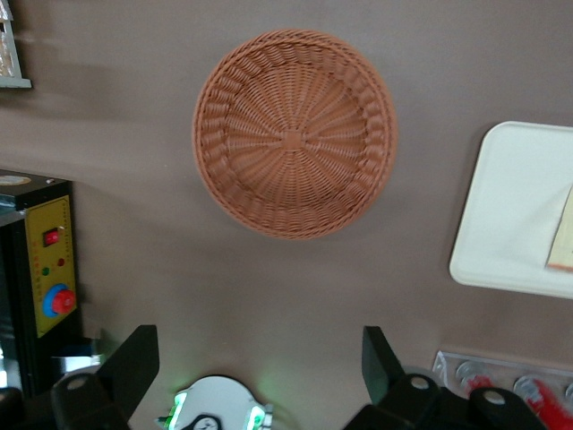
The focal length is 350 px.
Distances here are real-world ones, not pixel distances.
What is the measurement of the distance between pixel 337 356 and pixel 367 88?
47.9cm

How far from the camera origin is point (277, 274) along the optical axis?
0.621 m

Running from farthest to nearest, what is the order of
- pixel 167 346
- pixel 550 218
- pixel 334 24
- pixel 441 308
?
pixel 167 346
pixel 441 308
pixel 550 218
pixel 334 24

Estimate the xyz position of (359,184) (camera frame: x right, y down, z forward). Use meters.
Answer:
(0.107, -0.053, 0.529)

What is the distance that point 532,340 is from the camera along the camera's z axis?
609 millimetres

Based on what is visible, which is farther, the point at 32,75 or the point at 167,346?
the point at 167,346

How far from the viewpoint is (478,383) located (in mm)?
633

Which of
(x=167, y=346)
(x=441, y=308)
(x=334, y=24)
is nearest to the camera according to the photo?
(x=334, y=24)

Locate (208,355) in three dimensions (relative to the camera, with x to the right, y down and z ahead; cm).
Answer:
(-16.1, 27.0, 69.0)

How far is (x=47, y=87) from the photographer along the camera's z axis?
1.849 ft

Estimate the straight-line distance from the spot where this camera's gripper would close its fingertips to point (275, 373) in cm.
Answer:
58.1

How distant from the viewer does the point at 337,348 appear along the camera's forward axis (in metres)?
0.655

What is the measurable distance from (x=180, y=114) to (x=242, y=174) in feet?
0.449

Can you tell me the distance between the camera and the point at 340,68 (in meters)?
0.480

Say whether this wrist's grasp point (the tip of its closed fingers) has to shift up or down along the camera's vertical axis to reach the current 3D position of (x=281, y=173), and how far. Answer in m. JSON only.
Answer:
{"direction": "up", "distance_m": 0.126}

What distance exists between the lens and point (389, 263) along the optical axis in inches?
23.38

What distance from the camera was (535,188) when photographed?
532 millimetres

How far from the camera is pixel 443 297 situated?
602 millimetres

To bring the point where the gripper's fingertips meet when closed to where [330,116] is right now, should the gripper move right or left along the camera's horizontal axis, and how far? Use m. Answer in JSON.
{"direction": "right", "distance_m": 0.075}

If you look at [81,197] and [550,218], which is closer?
[550,218]

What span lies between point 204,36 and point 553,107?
52.0 cm

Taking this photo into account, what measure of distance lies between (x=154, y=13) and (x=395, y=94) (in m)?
0.379

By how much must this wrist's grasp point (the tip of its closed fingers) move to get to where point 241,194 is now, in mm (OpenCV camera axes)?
(-65, -92, 398)

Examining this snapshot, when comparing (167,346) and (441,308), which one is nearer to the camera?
(441,308)

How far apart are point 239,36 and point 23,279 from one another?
19.62 inches

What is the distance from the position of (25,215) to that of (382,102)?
0.544 metres

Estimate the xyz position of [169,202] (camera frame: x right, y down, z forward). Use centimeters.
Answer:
(-20.7, -3.1, 60.1)
